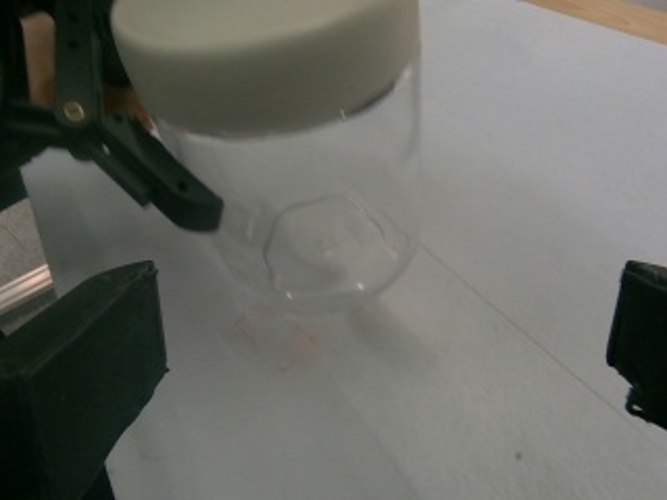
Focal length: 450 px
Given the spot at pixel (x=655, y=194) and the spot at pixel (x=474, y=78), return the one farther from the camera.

the spot at pixel (x=474, y=78)

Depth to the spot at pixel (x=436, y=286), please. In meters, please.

~0.255 metres

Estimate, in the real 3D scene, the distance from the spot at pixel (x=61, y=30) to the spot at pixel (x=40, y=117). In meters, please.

~0.028 metres

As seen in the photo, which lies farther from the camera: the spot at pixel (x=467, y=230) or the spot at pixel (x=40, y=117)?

the spot at pixel (x=467, y=230)

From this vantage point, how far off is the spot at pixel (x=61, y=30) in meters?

~0.135 metres

